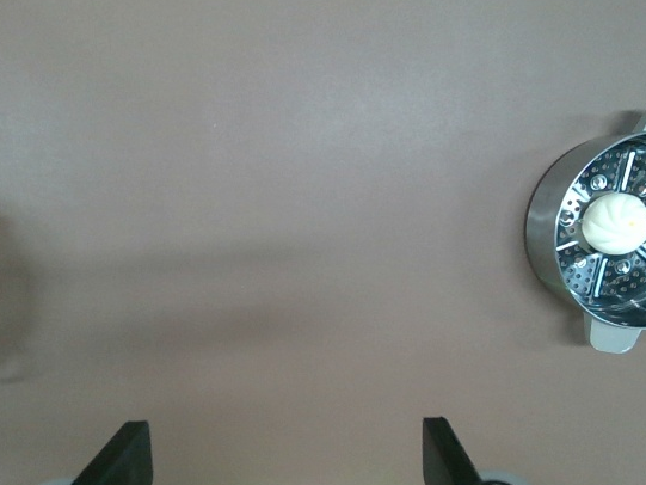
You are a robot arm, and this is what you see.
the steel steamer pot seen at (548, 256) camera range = 57.2 centimeters
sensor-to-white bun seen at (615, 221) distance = 58.7 centimeters
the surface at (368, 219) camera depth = 61.0 centimeters
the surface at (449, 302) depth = 62.9 centimeters
